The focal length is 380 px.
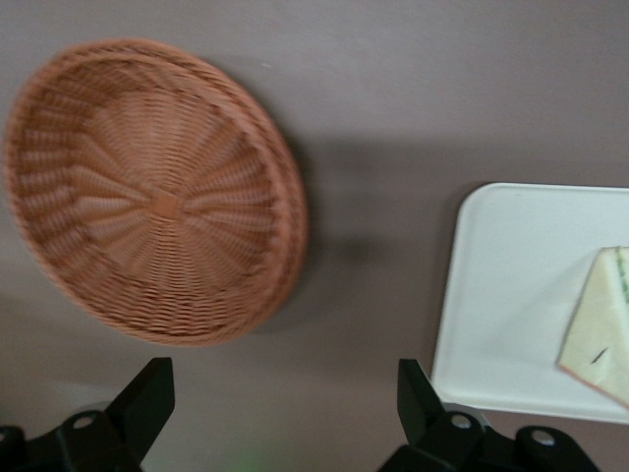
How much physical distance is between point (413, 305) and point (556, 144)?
0.669ft

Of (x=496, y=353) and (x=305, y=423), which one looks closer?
(x=496, y=353)

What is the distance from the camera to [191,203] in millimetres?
386

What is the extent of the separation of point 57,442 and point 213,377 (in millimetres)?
415

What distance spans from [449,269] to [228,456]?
41.2 cm

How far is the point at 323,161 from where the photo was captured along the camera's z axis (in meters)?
0.36

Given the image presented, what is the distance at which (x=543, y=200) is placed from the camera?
35.1cm

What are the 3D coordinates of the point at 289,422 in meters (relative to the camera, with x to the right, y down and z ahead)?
(-0.037, 0.239, 0.501)

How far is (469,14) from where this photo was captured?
305 mm

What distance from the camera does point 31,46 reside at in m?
0.36

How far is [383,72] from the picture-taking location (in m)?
0.33

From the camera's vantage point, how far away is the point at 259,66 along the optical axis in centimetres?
33.9

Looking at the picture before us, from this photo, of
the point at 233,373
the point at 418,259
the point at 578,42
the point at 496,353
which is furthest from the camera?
the point at 233,373

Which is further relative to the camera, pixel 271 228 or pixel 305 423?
pixel 305 423

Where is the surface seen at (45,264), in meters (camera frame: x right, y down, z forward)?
(-0.279, 0.023, 0.389)

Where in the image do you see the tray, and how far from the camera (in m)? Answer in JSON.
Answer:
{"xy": [501, 295], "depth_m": 0.392}

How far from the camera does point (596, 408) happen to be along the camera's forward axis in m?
0.43

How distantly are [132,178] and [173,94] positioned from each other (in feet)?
0.33
